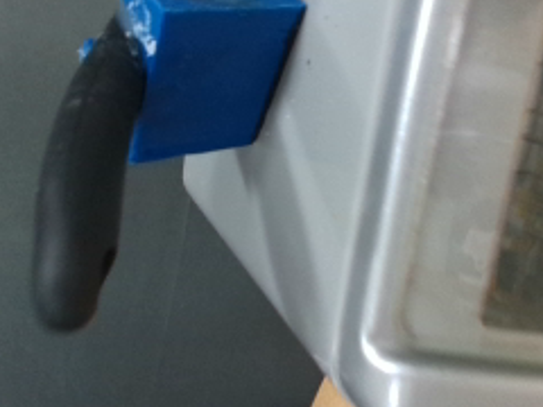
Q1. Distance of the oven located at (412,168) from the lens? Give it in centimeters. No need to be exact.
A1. 13

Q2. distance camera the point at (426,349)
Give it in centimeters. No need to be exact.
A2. 14

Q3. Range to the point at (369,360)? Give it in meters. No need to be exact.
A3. 0.15

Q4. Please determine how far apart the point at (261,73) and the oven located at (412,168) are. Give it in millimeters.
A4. 66

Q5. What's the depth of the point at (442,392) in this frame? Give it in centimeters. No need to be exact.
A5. 14

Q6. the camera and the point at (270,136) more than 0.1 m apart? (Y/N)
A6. Y.

